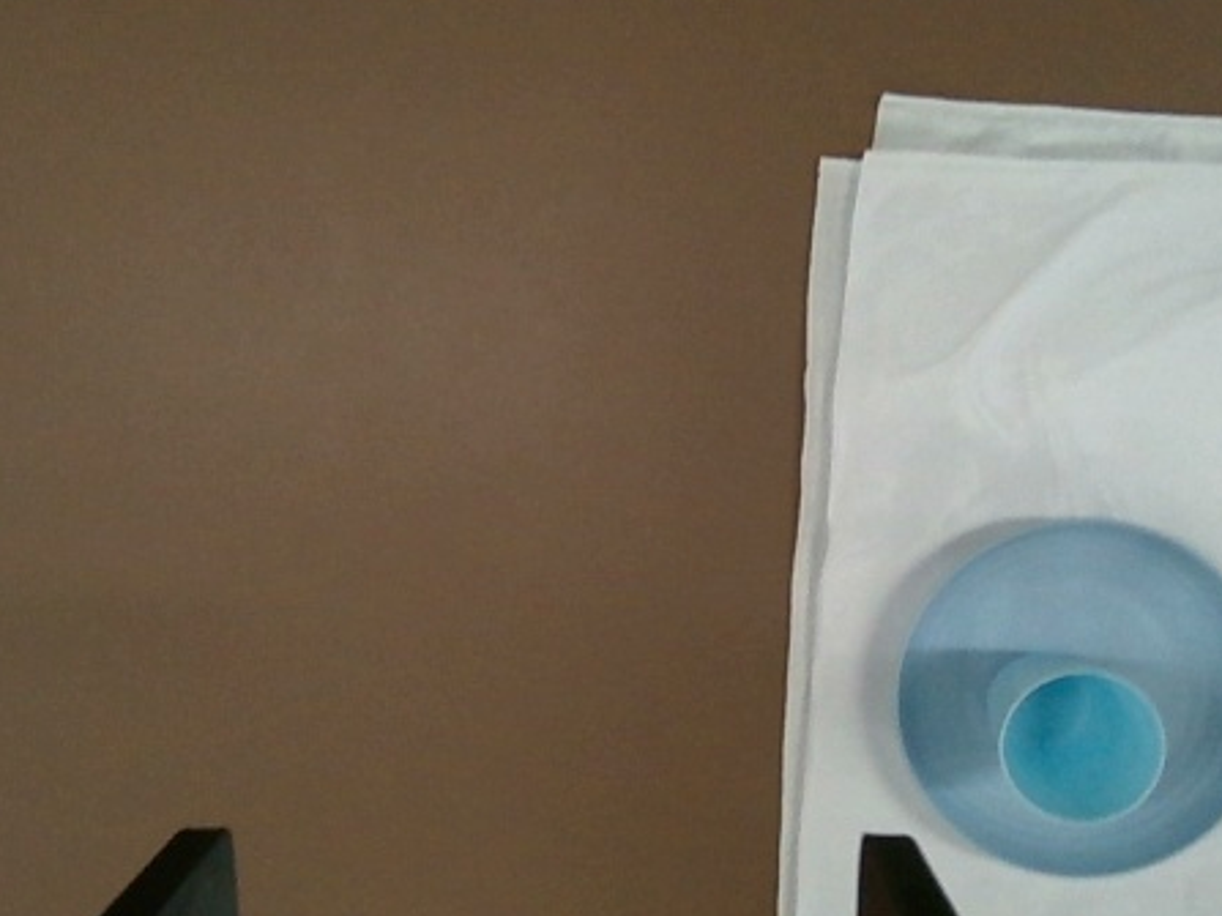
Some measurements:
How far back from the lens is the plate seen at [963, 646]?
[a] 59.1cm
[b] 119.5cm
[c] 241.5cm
a
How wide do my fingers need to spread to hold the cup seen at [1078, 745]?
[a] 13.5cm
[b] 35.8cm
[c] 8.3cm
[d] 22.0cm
c
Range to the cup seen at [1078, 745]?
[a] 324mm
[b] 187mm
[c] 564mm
c
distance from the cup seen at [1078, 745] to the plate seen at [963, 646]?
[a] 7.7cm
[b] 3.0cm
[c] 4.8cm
a
